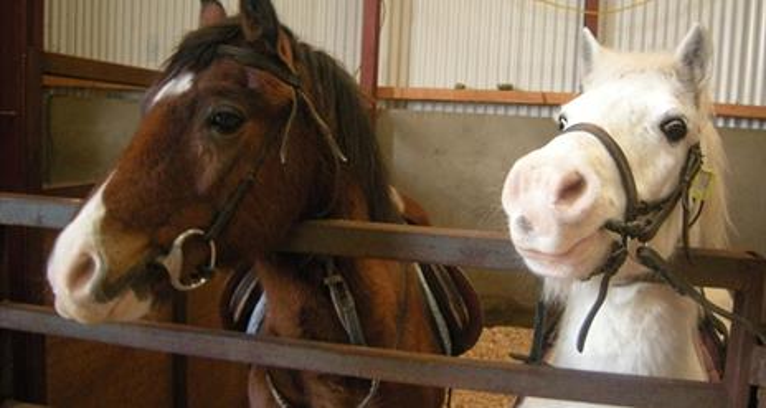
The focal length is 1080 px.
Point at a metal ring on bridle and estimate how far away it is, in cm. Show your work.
Location: (177, 261)
Edge pixels: (175, 288), (197, 228)
Size in the image = √((197 - 175)² + (288 - 228)²) = 64 px
Real size ≈ 9.0 cm
Distance = focal length × real size / size in the image = 1080 × 9.0 / 64 = 151.9 cm
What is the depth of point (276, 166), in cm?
169.5
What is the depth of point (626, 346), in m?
1.718
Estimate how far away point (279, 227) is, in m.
1.656
